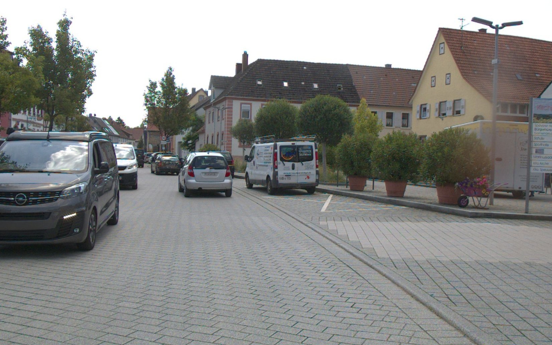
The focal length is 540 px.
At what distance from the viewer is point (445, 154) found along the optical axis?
1516 centimetres

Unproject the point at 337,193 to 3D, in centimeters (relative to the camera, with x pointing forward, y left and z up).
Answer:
(2047, -233, -77)

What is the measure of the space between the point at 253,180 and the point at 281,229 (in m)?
11.4

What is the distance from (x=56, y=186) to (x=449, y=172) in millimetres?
10439

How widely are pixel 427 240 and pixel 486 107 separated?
36669mm

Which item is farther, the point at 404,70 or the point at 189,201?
the point at 404,70

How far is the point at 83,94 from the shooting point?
2249cm

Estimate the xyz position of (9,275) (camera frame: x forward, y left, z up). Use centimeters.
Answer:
(725, 360, -132)

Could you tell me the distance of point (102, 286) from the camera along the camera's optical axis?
6600 millimetres

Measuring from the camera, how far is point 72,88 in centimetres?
2280

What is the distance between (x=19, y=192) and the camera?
8.50 metres

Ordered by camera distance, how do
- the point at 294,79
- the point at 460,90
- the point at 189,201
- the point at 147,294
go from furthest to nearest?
the point at 294,79
the point at 460,90
the point at 189,201
the point at 147,294

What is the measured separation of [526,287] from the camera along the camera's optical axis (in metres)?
6.67

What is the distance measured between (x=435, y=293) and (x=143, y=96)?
5342 cm

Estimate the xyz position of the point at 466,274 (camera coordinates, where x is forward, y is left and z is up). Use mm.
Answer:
(7396, -2589, -1320)

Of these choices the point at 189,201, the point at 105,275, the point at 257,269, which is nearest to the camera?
the point at 105,275

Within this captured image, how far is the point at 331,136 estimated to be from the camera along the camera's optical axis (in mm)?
27033

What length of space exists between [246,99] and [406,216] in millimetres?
43796

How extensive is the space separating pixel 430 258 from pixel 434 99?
1718 inches

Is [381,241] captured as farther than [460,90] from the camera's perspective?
No

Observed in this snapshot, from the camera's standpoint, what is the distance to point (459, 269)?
7641 millimetres

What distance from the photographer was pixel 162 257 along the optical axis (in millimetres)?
8581

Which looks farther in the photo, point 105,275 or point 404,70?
point 404,70
